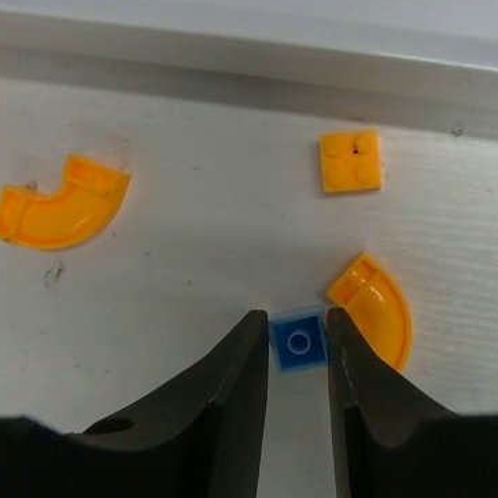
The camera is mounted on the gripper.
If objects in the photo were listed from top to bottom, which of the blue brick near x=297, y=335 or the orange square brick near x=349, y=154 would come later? the blue brick
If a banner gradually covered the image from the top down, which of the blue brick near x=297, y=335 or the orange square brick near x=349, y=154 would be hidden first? the orange square brick
